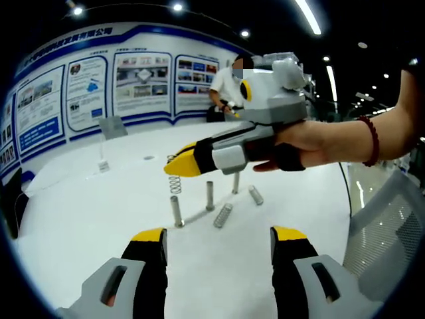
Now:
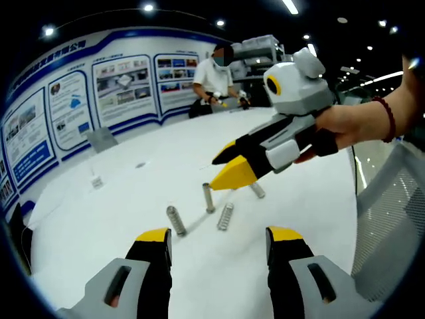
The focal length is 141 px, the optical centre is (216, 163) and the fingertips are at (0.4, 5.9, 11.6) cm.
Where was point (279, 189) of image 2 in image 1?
[277, 198]
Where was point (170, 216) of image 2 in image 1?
[172, 204]
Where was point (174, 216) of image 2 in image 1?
[175, 204]
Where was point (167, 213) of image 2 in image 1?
[170, 201]
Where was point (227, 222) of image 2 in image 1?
[223, 220]
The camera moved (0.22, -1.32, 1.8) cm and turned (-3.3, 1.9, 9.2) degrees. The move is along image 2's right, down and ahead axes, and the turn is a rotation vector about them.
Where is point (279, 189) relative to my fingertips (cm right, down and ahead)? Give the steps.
Same point in image 1: (277, 198)
Lens distortion: small
Corrected for the turn = (277, 198) rotated by (3.3, -1.9, -9.2) degrees = (275, 180)
Shift in y = 180 - 189 = -9 px, too small to triangulate
Depth ≈ 26.7 cm
Right of the camera ≈ 13.2 cm
Down from the camera ≈ 5.4 cm
From the fingertips = (right, down, depth) - fingertips = (13.2, 5.4, 26.7) - (0.4, 5.9, 11.6) = (12.8, -0.5, 15.1) cm
Between the fingers? no
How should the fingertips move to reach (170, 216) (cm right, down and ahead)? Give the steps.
Same point in image 1: (172, 204)
Lens distortion: too large to triangulate
Depth ≈ 17.2 cm
Right of the camera ≈ -6.1 cm
Down from the camera ≈ 7.2 cm
From the fingertips = (right, down, depth) - fingertips = (-6.1, 7.2, 17.2) - (0.4, 5.9, 11.6) = (-6.5, 1.3, 5.6) cm
Between the fingers? no
